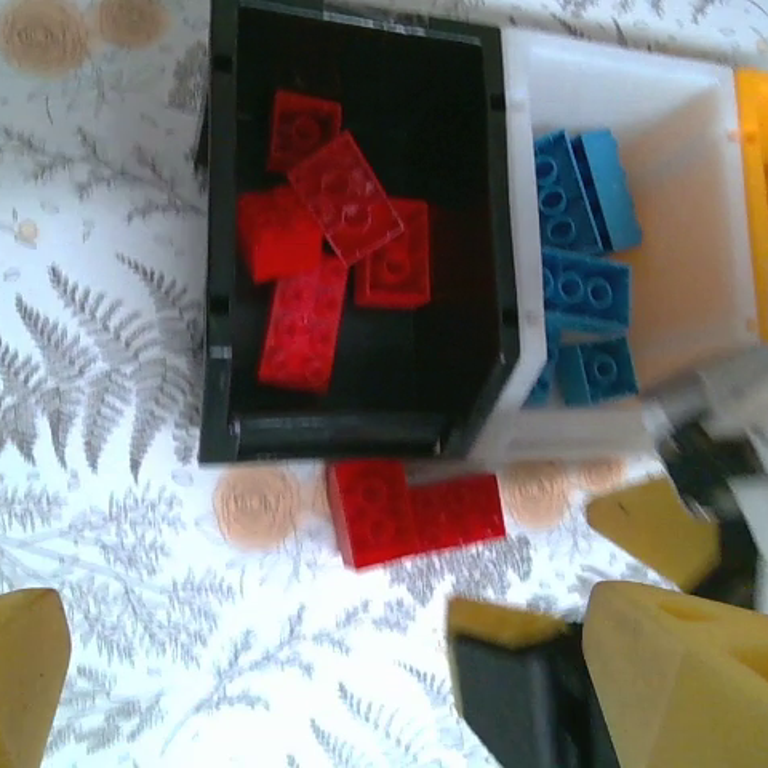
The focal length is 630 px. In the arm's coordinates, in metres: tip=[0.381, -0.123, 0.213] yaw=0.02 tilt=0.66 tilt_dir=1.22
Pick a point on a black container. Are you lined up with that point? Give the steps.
Black container: at (216, 240)
Where the gripper would land if lowered straight down: (205, 526)
Gap right in the picture ≈ -0.005 m
Gap up in the picture ≈ 0.103 m
Picture right, in the arm's axes = (cos(yaw), sin(yaw)) = (cos(0.02), sin(0.02)) = (1.000, 0.020)
Picture up, in the arm's axes = (-sin(yaw), cos(yaw)) = (-0.020, 1.000)
Move = gap right × picture right + gap up × picture up = -0.005 × (1.000, 0.020) + 0.103 × (-0.020, 1.000) = (-0.007, 0.103) m
Goal = tip + move = (0.381, -0.123) + (-0.007, 0.103) = (0.374, -0.020) m
Distance to move = √((-0.007)² + 0.103²) = 0.103 m
Lined up (within 0.02 m)? 0.103 ≥ 0.02, so no
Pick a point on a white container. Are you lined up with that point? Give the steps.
White container: at (693, 96)
Where the gripper would land if lowered straight down: (205, 526)
Gap right in the picture ≈ 0.219 m
Gap up in the picture ≈ 0.198 m
Picture right, in the arm's axes = (cos(yaw), sin(yaw)) = (cos(0.02), sin(0.02)) = (1.000, 0.020)
Picture up, in the arm's axes = (-sin(yaw), cos(yaw)) = (-0.020, 1.000)
Move = gap right × picture right + gap up × picture up = 0.219 × (1.000, 0.020) + 0.198 × (-0.020, 1.000) = (0.215, 0.202) m
Goal = tip + move = (0.381, -0.123) + (0.215, 0.202) = (0.596, 0.079) m
Distance to move = √(0.215² + 0.202²) = 0.295 m
Lined up (within 0.02 m)? 0.295 ≥ 0.02, so no
